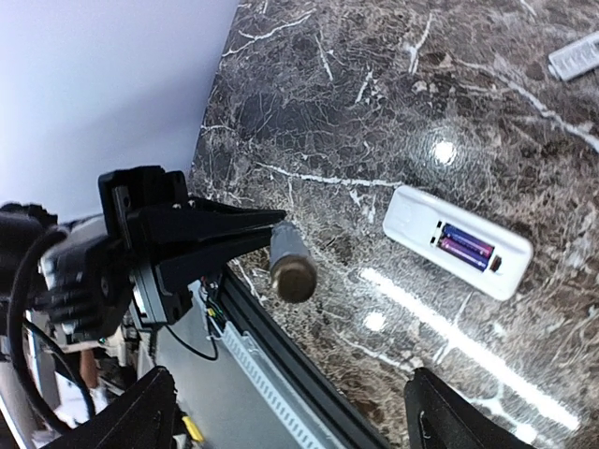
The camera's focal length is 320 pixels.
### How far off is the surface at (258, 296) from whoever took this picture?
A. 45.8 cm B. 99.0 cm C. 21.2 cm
A.

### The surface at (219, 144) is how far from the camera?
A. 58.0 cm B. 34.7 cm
A.

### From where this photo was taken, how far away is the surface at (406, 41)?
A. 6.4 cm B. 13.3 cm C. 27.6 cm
C.

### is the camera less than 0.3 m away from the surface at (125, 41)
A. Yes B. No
B.

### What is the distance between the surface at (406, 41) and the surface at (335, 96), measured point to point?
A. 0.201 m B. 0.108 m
B.

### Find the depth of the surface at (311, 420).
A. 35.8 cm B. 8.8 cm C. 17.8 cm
A.

